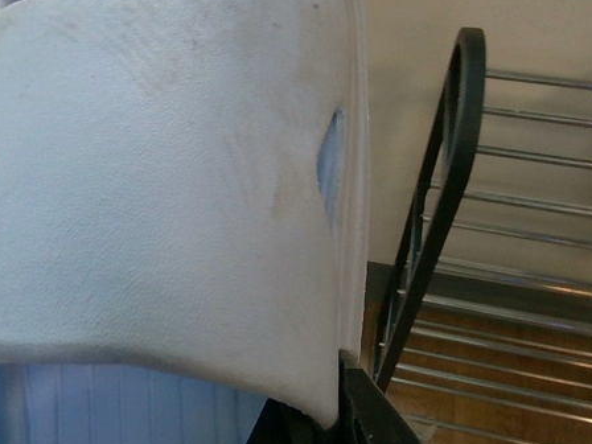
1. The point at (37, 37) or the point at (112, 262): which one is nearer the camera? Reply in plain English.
The point at (112, 262) sits closer.
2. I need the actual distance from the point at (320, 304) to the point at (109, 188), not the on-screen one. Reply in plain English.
Roughly 3.6 cm.
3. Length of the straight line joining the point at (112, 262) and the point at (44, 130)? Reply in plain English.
approx 2.8 cm
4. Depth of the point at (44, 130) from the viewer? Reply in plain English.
Estimated at 8.1 cm.
